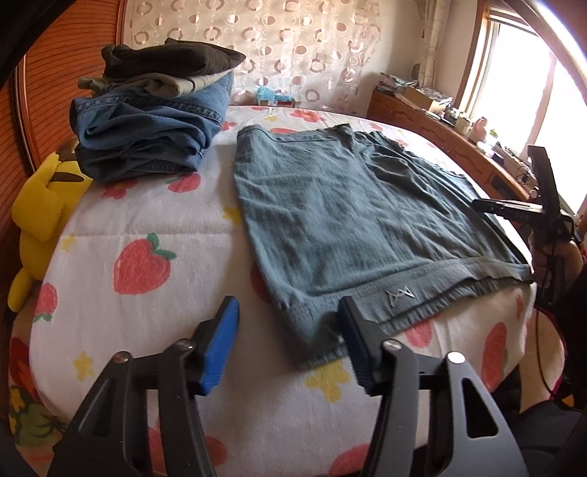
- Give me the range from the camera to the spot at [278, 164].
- Its depth is about 218 millimeters.
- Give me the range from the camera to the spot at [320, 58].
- Its depth is about 1398 millimeters.
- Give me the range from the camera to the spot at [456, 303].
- Its depth is about 143 millimeters.
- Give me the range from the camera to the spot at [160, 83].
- Its depth is about 139 millimeters.
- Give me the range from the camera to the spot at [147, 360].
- Its depth is about 67 millimeters.
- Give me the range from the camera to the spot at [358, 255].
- Its depth is about 154 millimeters.
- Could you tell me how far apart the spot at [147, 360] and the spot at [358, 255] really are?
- Roughly 140 millimeters.
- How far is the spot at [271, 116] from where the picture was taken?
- I'd estimate 335 millimeters.
